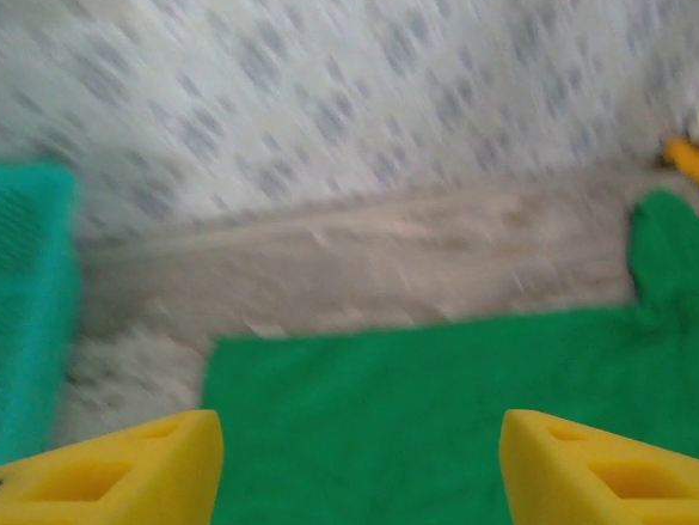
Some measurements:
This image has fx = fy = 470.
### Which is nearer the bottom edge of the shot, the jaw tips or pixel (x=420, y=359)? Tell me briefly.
The jaw tips are closer to the bottom edge than pixel (x=420, y=359).

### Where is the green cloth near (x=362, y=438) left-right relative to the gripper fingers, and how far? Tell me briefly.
Just about 0.003m to the right.

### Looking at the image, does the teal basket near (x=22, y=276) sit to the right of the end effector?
No.

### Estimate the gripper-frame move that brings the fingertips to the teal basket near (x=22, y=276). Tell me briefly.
Go 0.293m to the left, 0.115m down and 0.286m forward.

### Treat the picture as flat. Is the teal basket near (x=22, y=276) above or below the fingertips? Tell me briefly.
In the picture, the teal basket near (x=22, y=276) is above the fingertips.

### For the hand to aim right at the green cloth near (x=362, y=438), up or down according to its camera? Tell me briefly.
Down, in its own frame.

